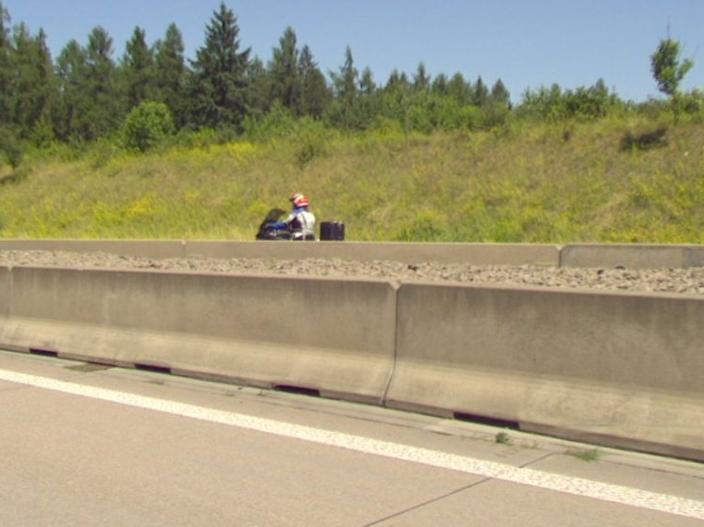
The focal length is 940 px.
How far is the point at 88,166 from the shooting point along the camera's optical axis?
6158 cm

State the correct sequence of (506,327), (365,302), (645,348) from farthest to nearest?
(365,302) > (506,327) > (645,348)

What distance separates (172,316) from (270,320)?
1.40 m

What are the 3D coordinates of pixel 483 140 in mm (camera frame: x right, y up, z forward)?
(5738, 5219, 40932)

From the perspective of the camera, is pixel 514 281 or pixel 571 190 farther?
pixel 571 190

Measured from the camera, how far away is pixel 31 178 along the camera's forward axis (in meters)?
65.2

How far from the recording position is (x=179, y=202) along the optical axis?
48353 mm

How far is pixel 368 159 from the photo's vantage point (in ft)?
145

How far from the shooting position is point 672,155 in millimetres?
33705

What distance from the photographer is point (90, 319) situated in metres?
10.5

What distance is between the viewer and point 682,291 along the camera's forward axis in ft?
24.8

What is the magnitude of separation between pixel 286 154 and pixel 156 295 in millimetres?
39281

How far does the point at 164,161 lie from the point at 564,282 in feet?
165

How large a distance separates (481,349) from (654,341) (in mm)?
1361

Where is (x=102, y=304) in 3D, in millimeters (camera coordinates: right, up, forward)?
(-2761, -440, 10337)

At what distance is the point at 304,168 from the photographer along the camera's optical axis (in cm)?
4632

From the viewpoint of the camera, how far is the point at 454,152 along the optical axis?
41.0 m

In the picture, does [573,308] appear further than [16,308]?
No

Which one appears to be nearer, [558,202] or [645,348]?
[645,348]

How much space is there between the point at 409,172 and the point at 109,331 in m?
31.4

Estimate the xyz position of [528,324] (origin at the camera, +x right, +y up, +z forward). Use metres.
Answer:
(1.30, -0.43, 7.02)

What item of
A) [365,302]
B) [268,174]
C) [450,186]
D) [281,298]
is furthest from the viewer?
[268,174]

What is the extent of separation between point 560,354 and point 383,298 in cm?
169
